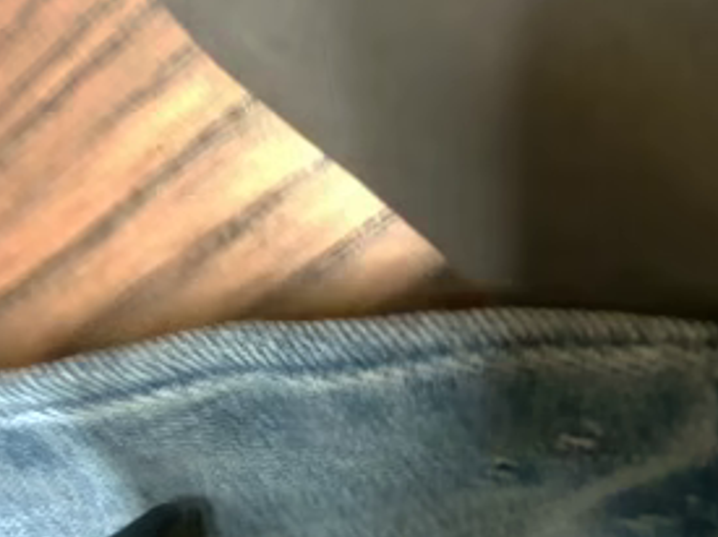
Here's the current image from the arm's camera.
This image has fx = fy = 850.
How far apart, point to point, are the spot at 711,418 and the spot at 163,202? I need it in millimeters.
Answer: The distance is about 66 mm.
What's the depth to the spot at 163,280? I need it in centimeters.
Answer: 10.3 cm, roughly.
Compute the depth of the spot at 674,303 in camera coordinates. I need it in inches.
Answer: 3.5 in or so.
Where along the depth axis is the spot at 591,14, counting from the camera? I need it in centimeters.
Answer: 8.2 cm or so.
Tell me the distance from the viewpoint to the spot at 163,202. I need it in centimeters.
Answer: I'd estimate 10.1 cm.
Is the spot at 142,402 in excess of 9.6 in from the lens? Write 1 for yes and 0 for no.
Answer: 0
